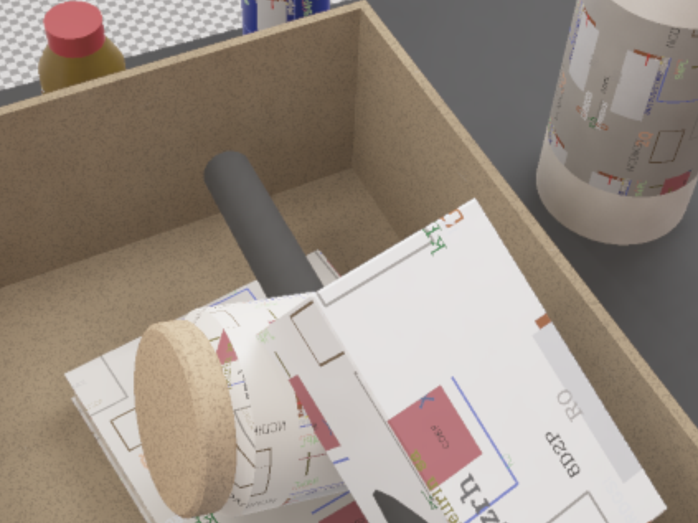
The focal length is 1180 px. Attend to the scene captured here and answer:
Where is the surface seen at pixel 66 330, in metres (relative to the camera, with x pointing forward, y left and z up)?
(0.608, 0.145, -0.036)

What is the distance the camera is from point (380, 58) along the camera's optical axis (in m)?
0.595

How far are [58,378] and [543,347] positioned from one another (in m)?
0.273

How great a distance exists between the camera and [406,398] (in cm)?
39.8

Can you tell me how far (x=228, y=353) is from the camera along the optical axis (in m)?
0.444

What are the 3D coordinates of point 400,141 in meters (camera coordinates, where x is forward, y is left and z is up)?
(0.607, -0.026, 0.062)

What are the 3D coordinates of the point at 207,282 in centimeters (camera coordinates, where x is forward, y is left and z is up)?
(63.1, 7.6, -1.1)

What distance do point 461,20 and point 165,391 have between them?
40.8cm

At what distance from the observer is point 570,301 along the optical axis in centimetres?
49.7

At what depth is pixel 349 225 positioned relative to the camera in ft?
2.164

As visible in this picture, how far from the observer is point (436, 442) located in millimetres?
398

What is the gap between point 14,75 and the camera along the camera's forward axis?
182.2 cm

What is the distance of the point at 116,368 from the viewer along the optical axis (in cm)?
56.8

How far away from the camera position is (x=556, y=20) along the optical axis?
781 millimetres
